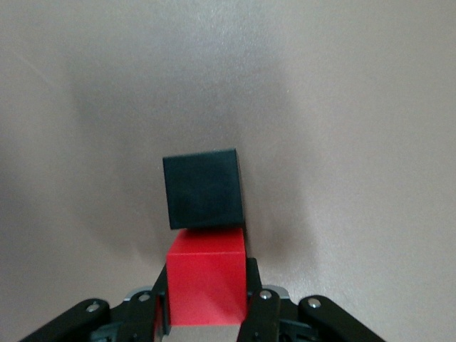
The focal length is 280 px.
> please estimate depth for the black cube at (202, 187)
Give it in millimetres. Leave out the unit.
126
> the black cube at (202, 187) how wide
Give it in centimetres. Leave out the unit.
3.4
